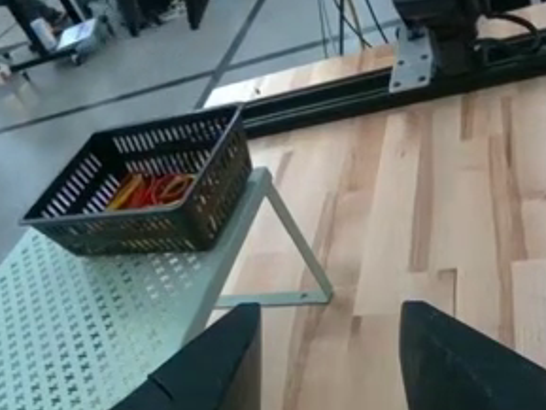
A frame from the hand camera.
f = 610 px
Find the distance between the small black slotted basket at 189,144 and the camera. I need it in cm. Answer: Close to 48.2 cm.
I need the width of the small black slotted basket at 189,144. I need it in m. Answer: Around 0.171 m across.
